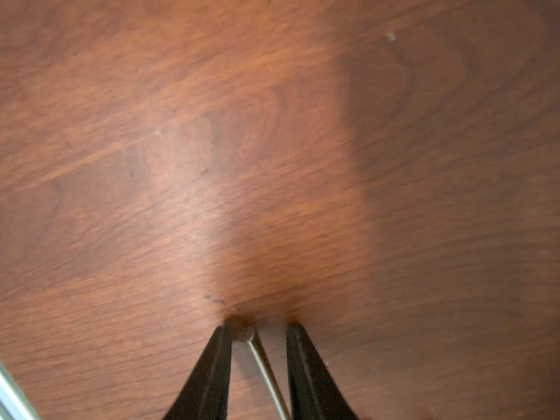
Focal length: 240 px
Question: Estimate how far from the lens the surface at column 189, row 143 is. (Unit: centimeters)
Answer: 7.1

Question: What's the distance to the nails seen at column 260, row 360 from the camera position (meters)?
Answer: 0.093

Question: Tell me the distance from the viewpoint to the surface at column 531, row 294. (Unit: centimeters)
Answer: 8.8

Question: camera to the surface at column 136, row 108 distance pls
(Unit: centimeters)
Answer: 6.8

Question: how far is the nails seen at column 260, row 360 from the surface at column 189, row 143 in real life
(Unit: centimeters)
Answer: 8.0

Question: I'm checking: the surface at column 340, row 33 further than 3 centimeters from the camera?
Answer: Yep.

